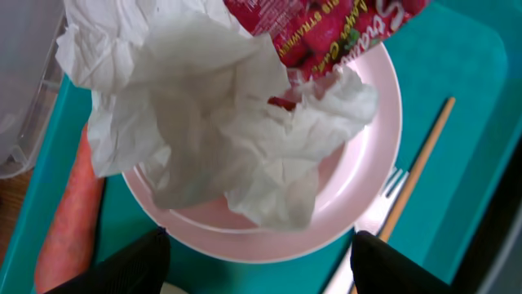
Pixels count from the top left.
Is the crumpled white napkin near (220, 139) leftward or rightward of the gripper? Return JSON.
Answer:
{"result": "left"}
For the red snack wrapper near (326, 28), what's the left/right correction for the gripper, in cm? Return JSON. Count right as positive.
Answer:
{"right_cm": 2.9}
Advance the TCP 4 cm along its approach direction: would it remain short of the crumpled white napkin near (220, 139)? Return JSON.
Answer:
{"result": false}
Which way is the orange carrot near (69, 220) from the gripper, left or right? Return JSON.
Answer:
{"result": "left"}
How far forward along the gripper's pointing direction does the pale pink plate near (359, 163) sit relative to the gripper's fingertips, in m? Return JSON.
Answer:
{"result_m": 0.088}
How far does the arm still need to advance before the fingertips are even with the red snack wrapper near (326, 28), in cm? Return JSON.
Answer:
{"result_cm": 5.7}
